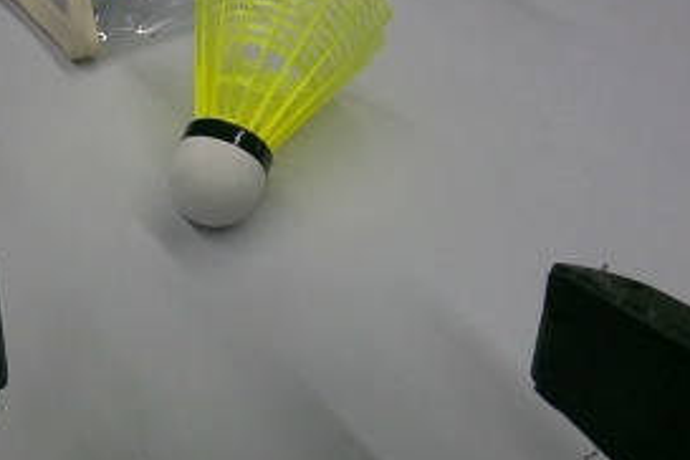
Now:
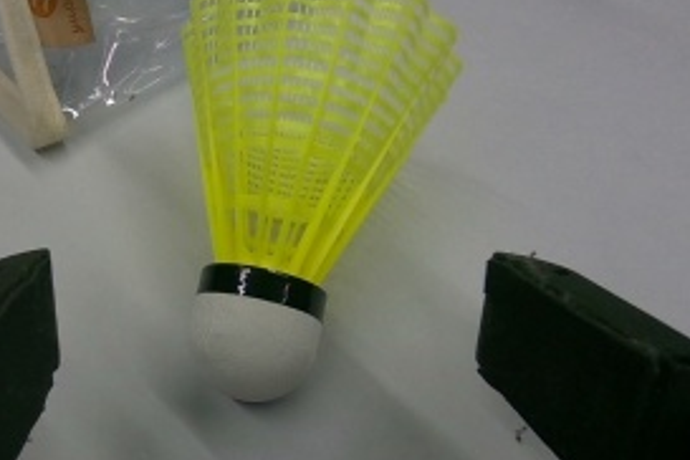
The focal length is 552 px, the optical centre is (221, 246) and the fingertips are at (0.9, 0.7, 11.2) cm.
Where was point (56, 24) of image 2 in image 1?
out of view
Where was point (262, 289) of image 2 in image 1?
[224, 134]
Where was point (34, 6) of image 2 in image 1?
out of view
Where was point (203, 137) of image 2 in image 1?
[198, 39]
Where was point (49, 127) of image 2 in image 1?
[86, 42]
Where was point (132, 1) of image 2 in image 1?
out of view
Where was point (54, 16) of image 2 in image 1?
out of view
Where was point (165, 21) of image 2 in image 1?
out of view
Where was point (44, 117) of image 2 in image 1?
[83, 33]
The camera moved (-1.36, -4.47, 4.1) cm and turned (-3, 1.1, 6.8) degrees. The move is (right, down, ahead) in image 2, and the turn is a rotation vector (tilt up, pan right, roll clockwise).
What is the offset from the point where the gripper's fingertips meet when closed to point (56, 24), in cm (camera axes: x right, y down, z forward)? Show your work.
Same point in image 1: out of view, so can't triangulate
Depth ≈ 15.9 cm
Right of the camera = (x - centre x) * depth / focal length = (56 - 221) * 15.9 / 552 = -4.8 cm
Down from the camera = (y - centre y) * depth / focal length = (24 - 246) * 15.9 / 552 = -6.4 cm
Offset = (right, down, depth) - fingertips = (-4.8, -6.4, 15.9) - (0.9, 0.7, 11.2) = (-5.7, -7.1, 4.7) cm
Between the fingers? no
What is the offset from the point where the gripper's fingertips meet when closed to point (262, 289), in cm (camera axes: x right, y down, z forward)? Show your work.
Same point in image 1: (224, 134)
Lens distortion: small
Corrected for the turn = (224, 134) rotated by (3, -1.1, -6.8) degrees = (198, 105)
Parallax in y = 105 - 289 = -184 px
Pixels from centre = 105 - 246 = -141 px
Depth = (focal length * move down - pixels from centre * move ahead) / parallax = (552 * (-4.47) - (-141) * 4.1) / (-184) = (-2467.44 - (-578.1)) / (-184) = -1889.34 / (-184) = 10.3 cm
Right of the camera = (x - centre x) * depth / focal length = (262 - 221) * 10.3 / 552 = 0.8 cm
Down from the camera = (y - centre y) * depth / focal length = (289 - 246) * 10.3 / 552 = 0.8 cm
Offset = (right, down, depth) - fingertips = (0.8, 0.8, 10.3) - (0.9, 0.7, 11.2) = (-0.1, 0.1, -0.9) cm
Between the fingers? yes
